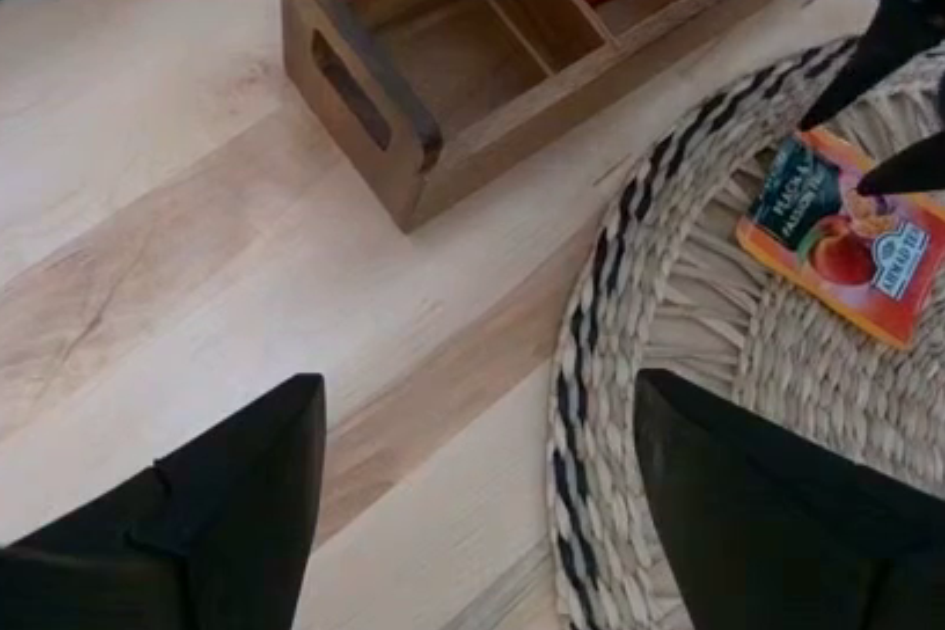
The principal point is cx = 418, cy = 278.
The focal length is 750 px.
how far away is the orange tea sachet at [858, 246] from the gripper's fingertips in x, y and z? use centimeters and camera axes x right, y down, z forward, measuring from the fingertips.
15.5, -3.1, 16.9
